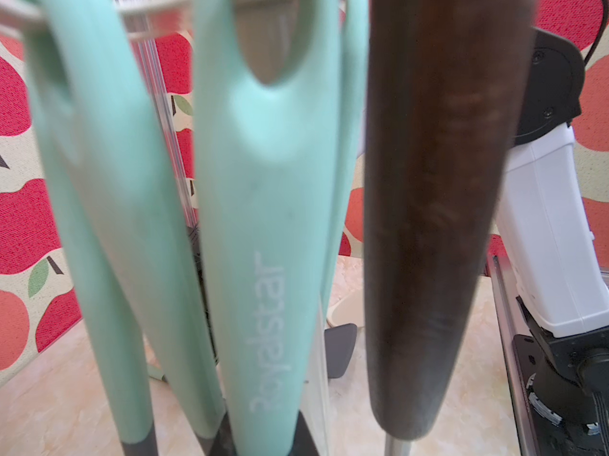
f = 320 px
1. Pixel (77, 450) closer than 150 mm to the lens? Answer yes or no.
no
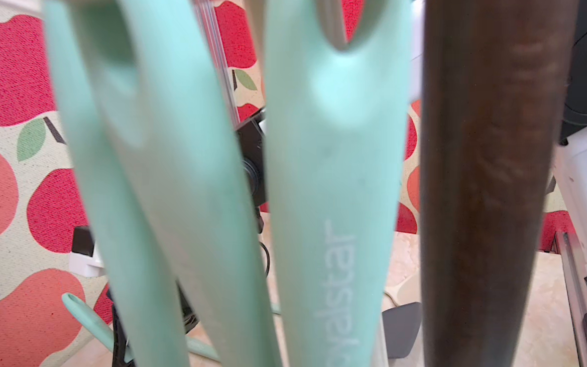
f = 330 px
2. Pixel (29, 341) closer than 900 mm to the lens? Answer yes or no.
yes
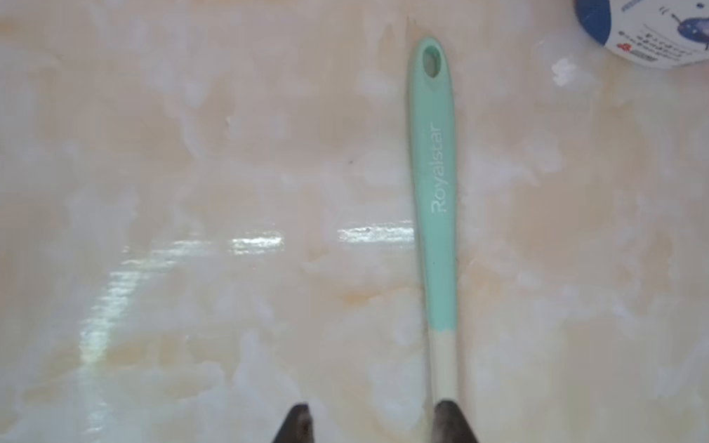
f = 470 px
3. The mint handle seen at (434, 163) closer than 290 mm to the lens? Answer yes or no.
yes
